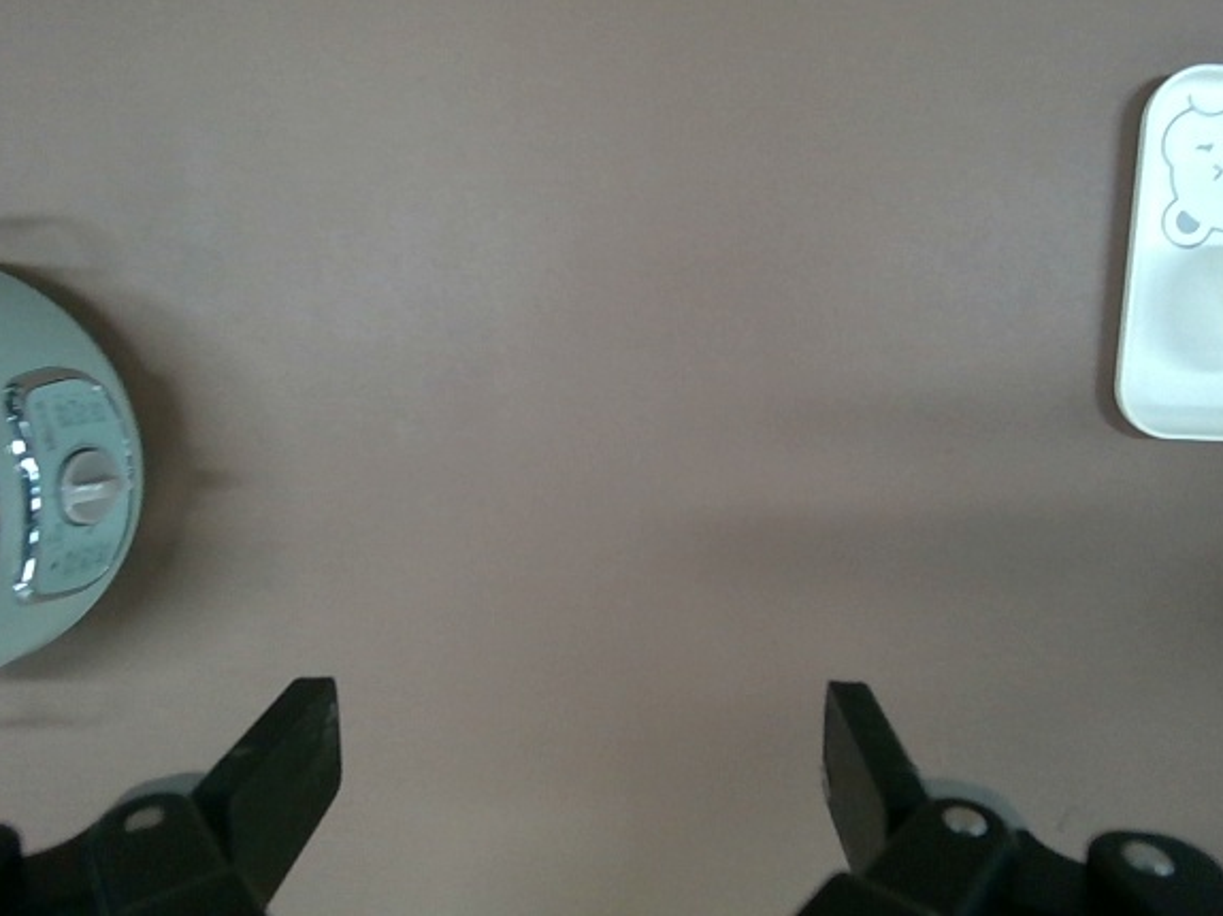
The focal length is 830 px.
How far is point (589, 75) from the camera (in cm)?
49.3
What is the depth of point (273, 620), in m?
0.53
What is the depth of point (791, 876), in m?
0.54
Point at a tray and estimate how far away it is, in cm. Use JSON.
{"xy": [1200, 397], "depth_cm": 50.6}
